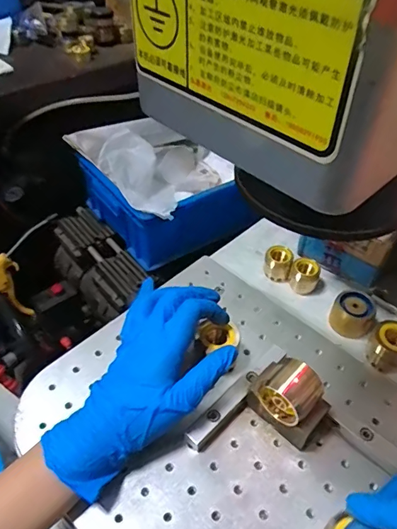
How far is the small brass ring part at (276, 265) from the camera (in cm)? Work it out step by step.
Opposite edges: (278, 244), (278, 282)
Real size ≈ 4.2 cm
Size in pixels = 282 − 244 = 38 px
Focal length ≈ 440 px
Depth = focal length × real size ÷ size in pixels = 440 × 4.2 ÷ 38 = 48.6 cm
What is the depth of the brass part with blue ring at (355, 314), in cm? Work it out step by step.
Opposite edges: (352, 290), (352, 339)
Real size ≈ 4.9 cm
Size in pixels = 339 − 290 = 49 px
Depth = focal length × real size ÷ size in pixels = 440 × 4.9 ÷ 49 = 44.0 cm
